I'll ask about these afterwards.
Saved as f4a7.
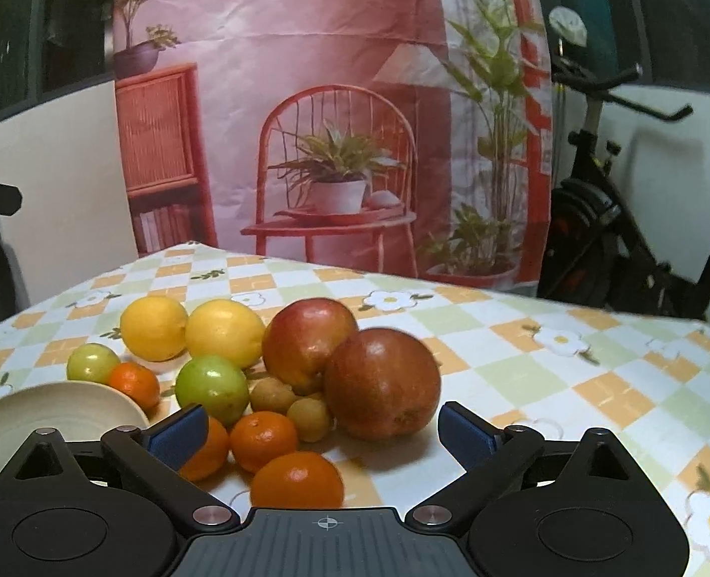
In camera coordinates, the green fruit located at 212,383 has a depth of 19cm.
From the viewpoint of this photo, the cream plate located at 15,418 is 17cm away.
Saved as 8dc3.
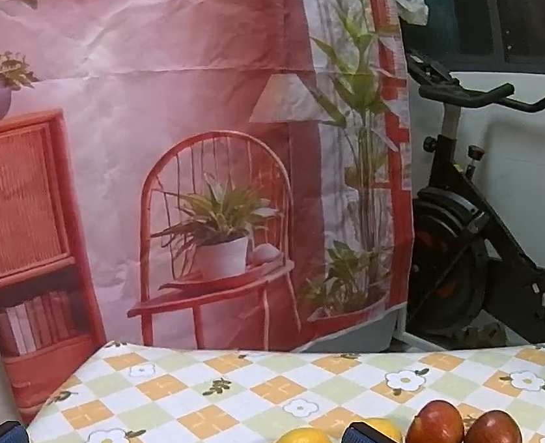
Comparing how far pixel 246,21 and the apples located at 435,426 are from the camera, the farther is pixel 246,21.
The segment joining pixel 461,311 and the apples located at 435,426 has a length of 119cm.
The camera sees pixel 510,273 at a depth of 137cm.
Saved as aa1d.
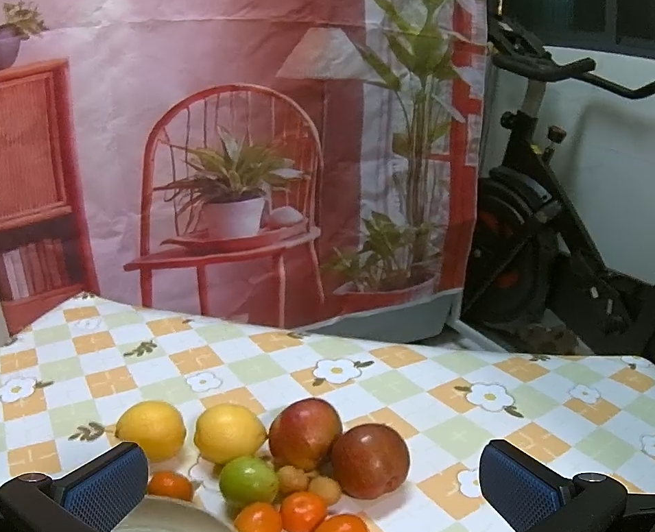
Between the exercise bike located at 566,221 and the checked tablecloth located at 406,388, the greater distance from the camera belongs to the exercise bike.
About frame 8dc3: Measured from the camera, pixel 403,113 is 145cm away.
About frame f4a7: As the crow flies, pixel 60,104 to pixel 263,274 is 108cm.
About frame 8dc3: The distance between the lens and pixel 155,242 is 99cm.
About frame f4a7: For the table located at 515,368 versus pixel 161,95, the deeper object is pixel 161,95.
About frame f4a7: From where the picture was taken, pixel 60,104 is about 83cm away.
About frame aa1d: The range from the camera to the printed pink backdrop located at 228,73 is 98cm.
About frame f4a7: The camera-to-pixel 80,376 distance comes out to 21cm.
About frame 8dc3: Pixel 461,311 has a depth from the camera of 152cm.
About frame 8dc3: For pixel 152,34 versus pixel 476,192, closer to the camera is pixel 152,34.
